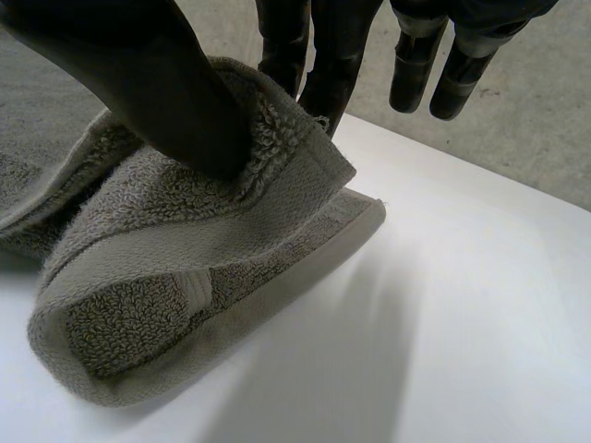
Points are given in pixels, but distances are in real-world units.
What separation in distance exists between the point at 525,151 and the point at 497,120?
6.6 cm

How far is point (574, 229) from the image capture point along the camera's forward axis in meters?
0.467

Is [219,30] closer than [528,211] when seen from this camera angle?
No

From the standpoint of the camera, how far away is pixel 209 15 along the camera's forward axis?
2.238ft

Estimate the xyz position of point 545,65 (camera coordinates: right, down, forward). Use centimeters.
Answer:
(35.7, -21.5, 50.8)

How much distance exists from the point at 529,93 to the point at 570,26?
0.090 metres

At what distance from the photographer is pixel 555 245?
0.408 metres

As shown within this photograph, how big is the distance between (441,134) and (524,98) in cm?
12.3

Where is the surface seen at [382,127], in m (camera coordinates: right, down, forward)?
(0.157, -0.158, 0.631)

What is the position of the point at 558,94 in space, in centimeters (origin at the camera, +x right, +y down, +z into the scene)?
(38.0, -17.7, 51.5)

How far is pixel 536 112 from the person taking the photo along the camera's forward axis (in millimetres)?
534

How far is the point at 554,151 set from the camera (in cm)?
54.3

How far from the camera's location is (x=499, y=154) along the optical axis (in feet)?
1.891

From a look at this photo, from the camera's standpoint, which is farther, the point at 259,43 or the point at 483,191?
the point at 259,43

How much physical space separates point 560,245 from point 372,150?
257 mm

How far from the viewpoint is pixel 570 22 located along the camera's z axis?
480 millimetres

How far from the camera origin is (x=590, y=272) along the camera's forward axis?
0.373 metres

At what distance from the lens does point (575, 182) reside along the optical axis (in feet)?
1.795

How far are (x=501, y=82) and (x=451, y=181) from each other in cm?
17.9

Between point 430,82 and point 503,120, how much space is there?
125 mm
